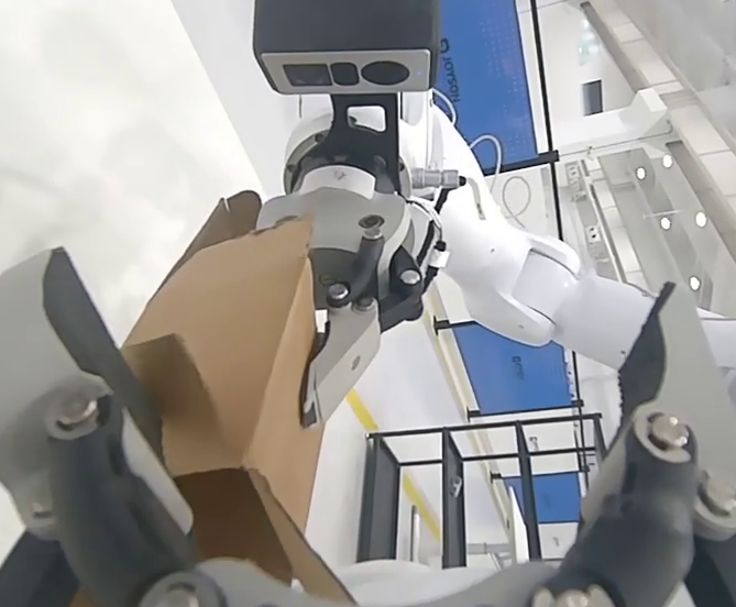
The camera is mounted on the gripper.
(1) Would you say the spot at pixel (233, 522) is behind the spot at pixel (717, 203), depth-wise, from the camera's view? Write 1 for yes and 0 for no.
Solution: 0
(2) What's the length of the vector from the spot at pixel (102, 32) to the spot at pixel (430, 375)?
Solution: roughly 3.75 m
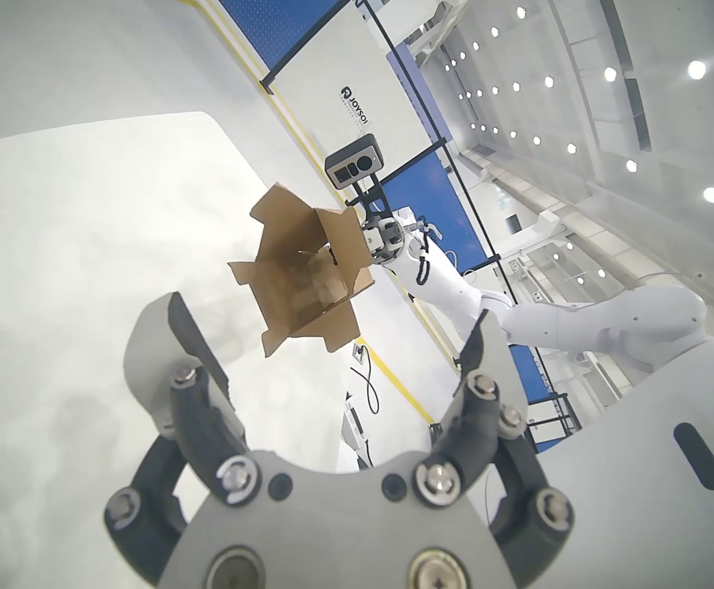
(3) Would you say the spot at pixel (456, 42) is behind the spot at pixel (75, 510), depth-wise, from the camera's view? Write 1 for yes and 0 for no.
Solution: 1
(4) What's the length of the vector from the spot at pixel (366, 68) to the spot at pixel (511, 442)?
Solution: roughly 3.15 m
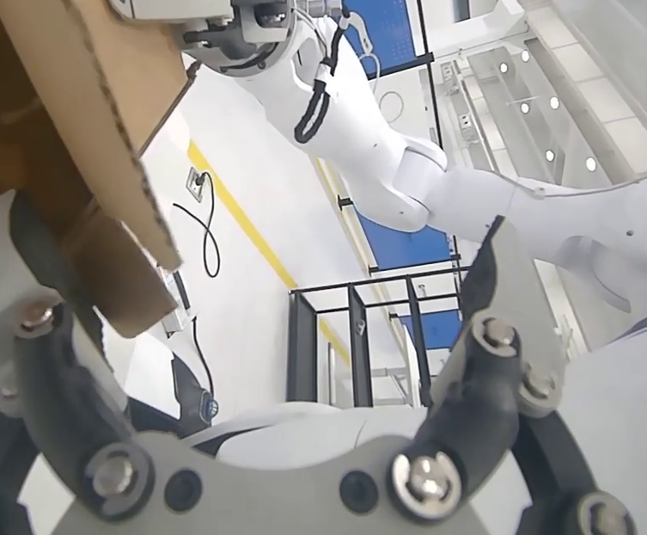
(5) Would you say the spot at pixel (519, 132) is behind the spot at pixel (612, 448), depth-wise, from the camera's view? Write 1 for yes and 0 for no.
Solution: 1
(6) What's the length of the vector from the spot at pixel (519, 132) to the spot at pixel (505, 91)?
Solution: roughly 0.62 m
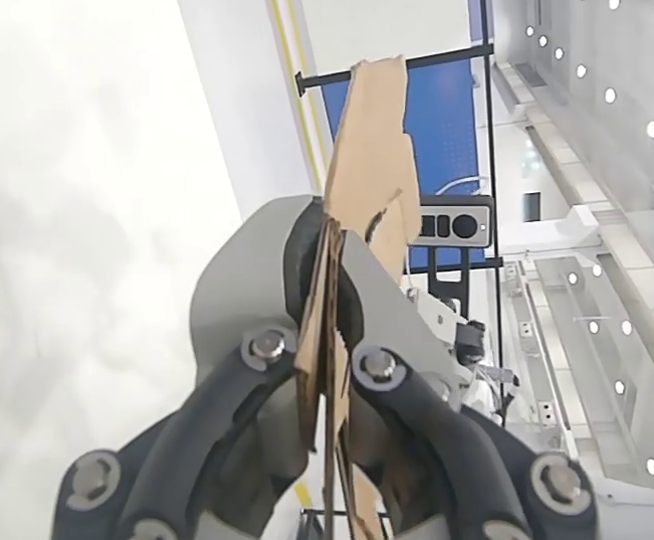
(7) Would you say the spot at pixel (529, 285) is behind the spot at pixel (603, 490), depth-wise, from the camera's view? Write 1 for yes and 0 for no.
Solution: 1
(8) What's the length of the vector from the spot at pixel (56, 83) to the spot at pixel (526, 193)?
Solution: roughly 6.69 m
